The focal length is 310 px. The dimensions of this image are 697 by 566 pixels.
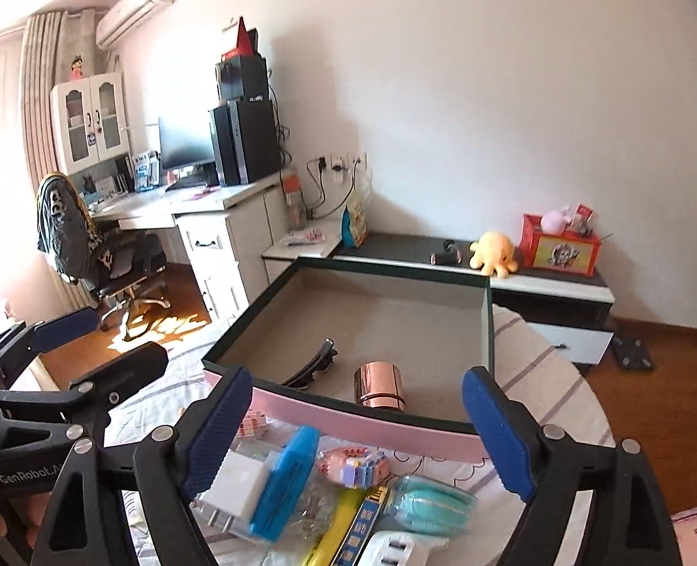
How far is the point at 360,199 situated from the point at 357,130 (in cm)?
32.8

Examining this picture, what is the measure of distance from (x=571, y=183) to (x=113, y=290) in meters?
2.390

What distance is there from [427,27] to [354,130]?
0.593m

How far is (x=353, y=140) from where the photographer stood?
4.246ft

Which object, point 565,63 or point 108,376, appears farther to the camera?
point 565,63

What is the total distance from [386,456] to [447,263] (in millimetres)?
980

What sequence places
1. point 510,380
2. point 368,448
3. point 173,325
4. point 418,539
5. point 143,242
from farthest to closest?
point 173,325 → point 143,242 → point 510,380 → point 368,448 → point 418,539

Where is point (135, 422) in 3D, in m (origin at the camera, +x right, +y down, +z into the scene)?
(-0.246, 0.159, 0.265)

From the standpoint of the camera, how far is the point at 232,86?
1.041 meters

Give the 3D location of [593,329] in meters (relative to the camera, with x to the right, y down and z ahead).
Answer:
(0.943, 0.176, 0.906)

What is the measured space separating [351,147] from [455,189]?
0.500 meters

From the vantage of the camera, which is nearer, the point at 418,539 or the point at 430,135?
the point at 418,539

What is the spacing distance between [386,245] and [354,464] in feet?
3.905

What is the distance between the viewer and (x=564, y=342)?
986mm

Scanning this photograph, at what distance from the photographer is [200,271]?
49.51 inches

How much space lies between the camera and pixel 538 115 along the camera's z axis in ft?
3.145

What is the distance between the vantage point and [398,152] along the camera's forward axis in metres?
1.257

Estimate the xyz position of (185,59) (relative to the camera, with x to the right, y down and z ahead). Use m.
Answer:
(-0.981, -1.343, 1.294)

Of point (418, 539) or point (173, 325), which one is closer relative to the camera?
point (418, 539)

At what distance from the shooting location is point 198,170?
5.033 ft

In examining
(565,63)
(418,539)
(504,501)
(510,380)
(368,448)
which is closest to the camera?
(418,539)

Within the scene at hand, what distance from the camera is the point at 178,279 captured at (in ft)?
6.776

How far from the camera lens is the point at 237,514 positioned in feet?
0.505
